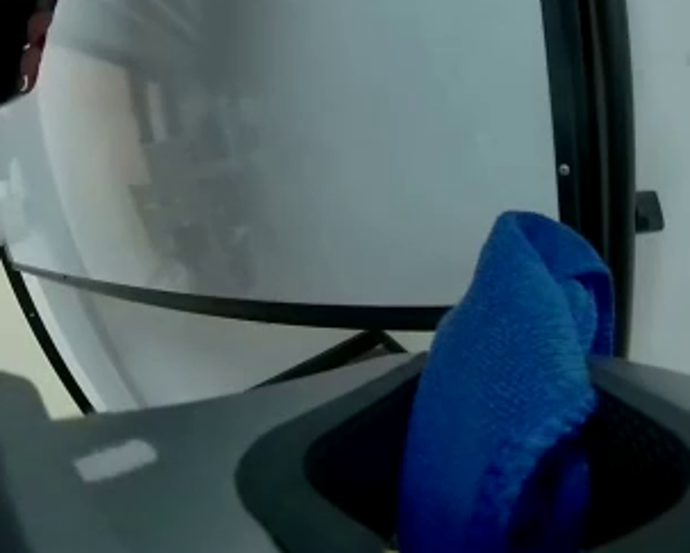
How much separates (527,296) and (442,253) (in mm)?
118

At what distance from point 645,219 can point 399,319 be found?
0.540ft

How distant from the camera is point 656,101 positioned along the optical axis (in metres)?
0.10

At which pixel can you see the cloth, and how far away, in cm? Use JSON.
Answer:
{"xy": [504, 422], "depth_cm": 7.4}

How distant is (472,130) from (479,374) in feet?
0.42

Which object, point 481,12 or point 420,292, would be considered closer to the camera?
point 481,12

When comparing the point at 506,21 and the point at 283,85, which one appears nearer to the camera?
the point at 506,21

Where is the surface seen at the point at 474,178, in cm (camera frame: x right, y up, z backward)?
(6.6, 5.1, -17.0)

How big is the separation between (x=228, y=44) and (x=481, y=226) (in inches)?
8.01

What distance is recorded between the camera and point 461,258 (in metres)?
0.20

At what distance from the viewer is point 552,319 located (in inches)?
3.14

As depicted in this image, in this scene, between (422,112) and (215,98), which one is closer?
(422,112)

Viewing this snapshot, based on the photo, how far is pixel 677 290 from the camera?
137 millimetres

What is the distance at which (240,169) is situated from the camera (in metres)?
0.25

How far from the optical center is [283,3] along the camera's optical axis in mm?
178

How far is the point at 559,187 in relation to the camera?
14.1 centimetres

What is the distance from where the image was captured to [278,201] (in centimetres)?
24.7

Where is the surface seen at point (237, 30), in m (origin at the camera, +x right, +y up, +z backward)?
(-0.083, 0.150, -0.203)
